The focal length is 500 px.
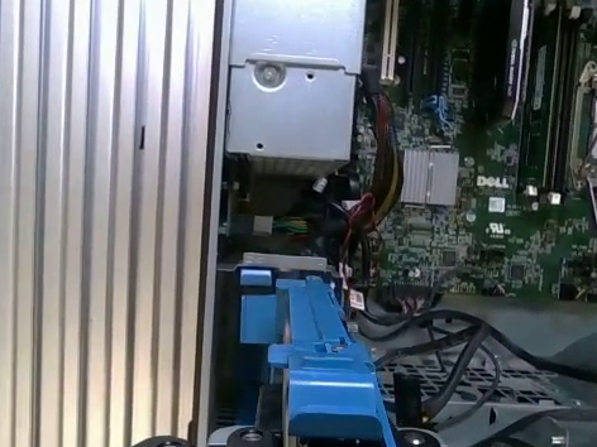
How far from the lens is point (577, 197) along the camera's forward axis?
42.6 centimetres

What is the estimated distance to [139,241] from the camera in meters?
0.41

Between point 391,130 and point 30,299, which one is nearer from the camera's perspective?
point 391,130

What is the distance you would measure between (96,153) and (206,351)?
0.23 metres

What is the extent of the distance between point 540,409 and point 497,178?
0.18 meters

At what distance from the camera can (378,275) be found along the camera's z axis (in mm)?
418

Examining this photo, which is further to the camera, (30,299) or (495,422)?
(30,299)

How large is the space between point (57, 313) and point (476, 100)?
0.39 metres

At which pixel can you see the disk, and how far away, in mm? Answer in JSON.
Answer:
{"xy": [324, 387], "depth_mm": 108}

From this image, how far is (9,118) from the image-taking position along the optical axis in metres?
0.40

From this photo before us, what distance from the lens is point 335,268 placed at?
35.7cm

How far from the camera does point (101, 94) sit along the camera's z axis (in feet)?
1.34

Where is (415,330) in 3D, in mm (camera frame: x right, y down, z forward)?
(99, 91, 426)

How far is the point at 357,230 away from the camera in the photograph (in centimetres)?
35.6

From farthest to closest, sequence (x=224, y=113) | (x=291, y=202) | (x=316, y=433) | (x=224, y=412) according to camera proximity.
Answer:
1. (x=291, y=202)
2. (x=224, y=412)
3. (x=224, y=113)
4. (x=316, y=433)

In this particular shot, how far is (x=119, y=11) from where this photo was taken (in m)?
0.41

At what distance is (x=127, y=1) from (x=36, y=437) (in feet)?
1.21

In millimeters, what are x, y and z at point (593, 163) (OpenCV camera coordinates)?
(244, -49, 425)
